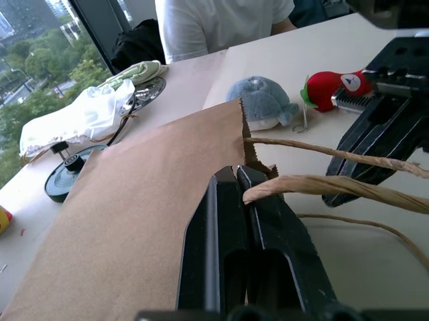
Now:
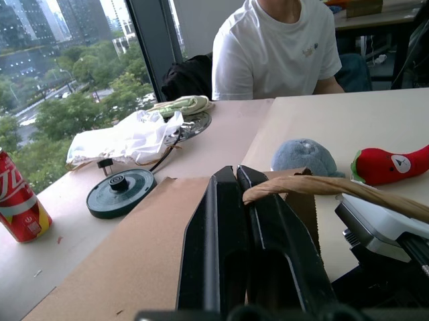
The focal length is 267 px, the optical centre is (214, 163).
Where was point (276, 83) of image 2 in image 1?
[230, 34]
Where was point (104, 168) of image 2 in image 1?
[60, 152]
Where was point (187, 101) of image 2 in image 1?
[137, 69]
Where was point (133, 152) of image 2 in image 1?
[85, 130]
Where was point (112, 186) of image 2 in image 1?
[68, 167]
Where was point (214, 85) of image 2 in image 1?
[165, 48]
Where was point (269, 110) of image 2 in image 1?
[223, 60]
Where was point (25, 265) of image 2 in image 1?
out of view
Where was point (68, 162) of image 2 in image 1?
[21, 155]
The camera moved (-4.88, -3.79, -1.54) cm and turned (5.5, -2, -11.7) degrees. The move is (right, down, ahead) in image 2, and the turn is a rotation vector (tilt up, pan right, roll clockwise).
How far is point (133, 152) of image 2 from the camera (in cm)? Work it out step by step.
Same point in image 1: (85, 130)
Lens distortion: small
Corrected for the turn = (85, 130) rotated by (-5.5, 2, 11.7) degrees = (104, 132)
Parallax in x = 104 - 133 = -29 px
Pixels from centre = 104 - 214 = -110 px
Depth = (focal length · move right - pixels from centre · move ahead) / parallax = (267 · (-4.88) - (-110) · (-1.54)) / (-29) = (-1302.96 - 169.4) / (-29) = -1472.36 / (-29) = 50.8 cm
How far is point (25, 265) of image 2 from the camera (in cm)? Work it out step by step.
Same point in image 1: out of view, so can't triangulate
Depth ≈ 36.1 cm
